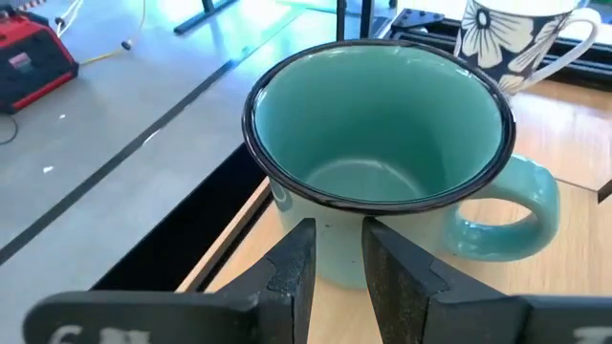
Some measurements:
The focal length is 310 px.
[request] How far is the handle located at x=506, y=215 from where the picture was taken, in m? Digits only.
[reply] 0.205
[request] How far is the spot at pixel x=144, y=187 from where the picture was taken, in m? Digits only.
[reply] 1.371
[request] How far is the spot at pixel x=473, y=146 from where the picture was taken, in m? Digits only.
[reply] 0.140
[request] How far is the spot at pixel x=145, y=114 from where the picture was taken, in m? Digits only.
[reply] 1.709
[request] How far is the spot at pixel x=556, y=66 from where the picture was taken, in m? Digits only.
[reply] 0.294
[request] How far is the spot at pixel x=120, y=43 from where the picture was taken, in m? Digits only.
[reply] 2.248
